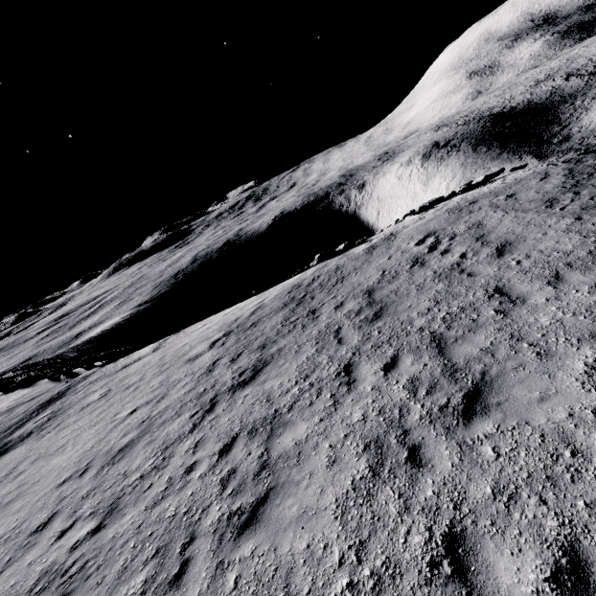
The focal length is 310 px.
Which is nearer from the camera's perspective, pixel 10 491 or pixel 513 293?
pixel 513 293

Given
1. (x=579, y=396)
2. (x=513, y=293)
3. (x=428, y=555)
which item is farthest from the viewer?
(x=513, y=293)

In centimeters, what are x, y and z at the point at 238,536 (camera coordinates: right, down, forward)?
(-97, 385, 494)

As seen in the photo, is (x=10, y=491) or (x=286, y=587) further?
(x=10, y=491)

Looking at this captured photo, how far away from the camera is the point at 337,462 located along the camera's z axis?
5306mm

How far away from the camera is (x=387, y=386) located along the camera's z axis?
20.8ft

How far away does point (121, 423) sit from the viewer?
34.2 feet

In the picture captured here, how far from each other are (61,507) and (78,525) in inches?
54.1

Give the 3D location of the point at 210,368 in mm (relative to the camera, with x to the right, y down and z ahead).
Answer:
(-3171, 2556, 11056)

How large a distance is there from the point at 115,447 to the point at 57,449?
3.60 metres

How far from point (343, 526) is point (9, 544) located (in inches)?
342

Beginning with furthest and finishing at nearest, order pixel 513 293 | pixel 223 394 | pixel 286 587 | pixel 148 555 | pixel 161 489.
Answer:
pixel 223 394
pixel 513 293
pixel 161 489
pixel 148 555
pixel 286 587

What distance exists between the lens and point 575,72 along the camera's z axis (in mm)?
74458

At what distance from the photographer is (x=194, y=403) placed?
30.5 ft

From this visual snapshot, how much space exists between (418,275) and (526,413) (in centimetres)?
604

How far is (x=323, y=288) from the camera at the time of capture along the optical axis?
42.6 ft

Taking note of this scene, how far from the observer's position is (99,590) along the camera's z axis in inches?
205

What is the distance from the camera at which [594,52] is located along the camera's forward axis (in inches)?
3070

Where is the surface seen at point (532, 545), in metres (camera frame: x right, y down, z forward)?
(2.54, 2.69, 3.33)

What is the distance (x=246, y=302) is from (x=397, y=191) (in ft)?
229

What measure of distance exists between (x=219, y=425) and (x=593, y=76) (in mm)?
103551

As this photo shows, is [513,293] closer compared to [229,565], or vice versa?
[229,565]

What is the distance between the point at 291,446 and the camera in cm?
610
